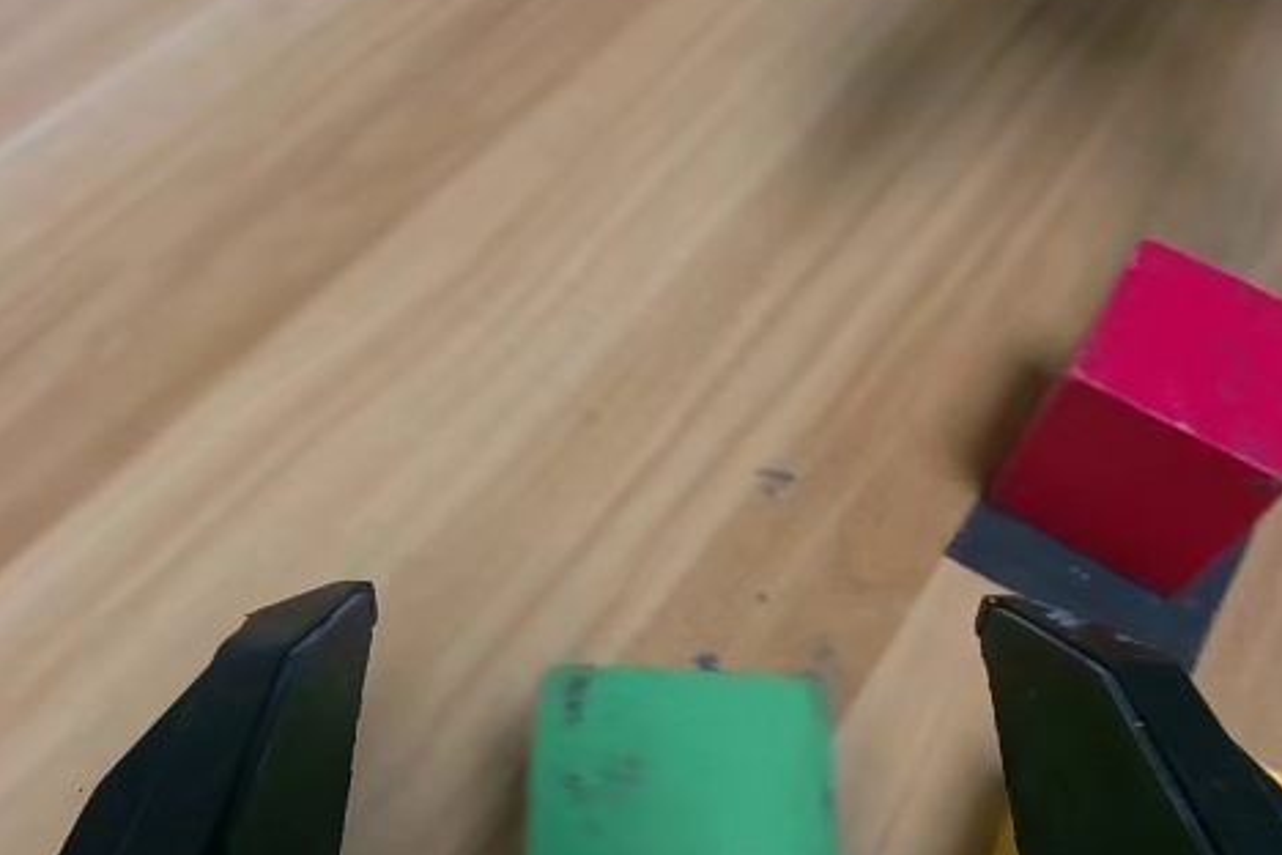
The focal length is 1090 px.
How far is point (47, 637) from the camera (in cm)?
18.5
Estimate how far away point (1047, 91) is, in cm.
27.4
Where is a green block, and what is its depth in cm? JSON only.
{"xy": [686, 815], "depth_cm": 13.5}
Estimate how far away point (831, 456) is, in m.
0.213
